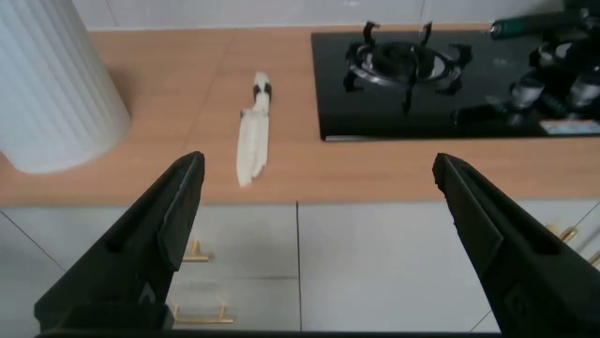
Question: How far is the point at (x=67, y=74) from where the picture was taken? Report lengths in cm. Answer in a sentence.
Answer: From where the picture was taken, the point at (x=67, y=74) is about 38 centimeters away.

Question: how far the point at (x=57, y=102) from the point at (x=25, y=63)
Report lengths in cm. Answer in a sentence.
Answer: The 3D distance between the point at (x=57, y=102) and the point at (x=25, y=63) comes to 5 centimeters.

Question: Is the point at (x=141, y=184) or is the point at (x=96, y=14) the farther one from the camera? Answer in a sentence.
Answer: Comparing how far the point at (x=141, y=184) and the point at (x=96, y=14) are from the camera, the farther is the point at (x=96, y=14).

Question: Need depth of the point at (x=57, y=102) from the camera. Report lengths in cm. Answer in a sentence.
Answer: The photo places the point at (x=57, y=102) at a depth of 38 centimeters.

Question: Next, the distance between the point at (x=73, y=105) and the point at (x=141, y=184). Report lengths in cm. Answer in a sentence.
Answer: A straight line from the point at (x=73, y=105) to the point at (x=141, y=184) would be 13 centimeters long.

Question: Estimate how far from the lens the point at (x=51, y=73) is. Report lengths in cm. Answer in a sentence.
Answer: Measured from the camera, the point at (x=51, y=73) is 36 centimeters away.

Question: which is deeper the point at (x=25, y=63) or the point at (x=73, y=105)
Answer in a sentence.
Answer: Of the point at (x=25, y=63) and the point at (x=73, y=105), the one with the larger depth is the point at (x=73, y=105).

